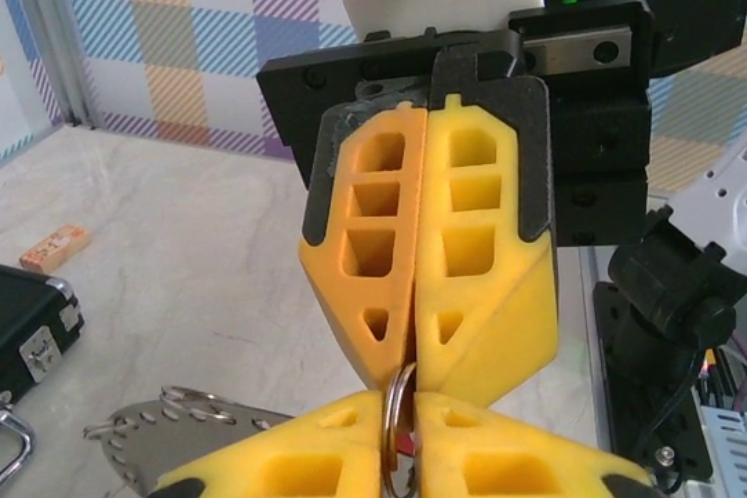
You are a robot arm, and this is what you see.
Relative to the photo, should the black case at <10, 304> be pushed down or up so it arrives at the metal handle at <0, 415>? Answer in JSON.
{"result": "down"}

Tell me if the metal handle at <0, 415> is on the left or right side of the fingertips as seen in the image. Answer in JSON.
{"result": "left"}

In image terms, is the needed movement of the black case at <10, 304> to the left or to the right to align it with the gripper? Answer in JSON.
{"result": "right"}

